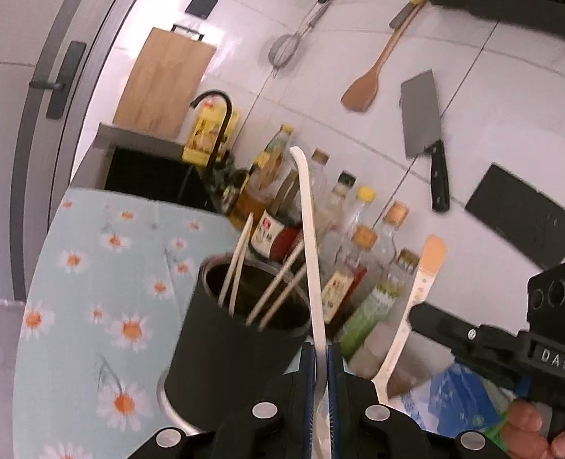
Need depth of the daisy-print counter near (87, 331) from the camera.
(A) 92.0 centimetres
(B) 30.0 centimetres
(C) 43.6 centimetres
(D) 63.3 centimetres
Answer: (B)
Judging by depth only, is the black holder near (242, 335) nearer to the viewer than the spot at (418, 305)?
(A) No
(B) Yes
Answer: (A)
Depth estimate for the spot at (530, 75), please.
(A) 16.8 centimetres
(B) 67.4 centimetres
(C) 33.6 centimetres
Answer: (C)
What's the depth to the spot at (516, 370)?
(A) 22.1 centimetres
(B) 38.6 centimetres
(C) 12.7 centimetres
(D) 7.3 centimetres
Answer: (C)
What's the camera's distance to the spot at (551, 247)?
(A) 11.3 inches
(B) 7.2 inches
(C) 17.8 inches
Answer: (A)
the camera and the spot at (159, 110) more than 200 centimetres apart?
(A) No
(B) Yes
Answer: (A)
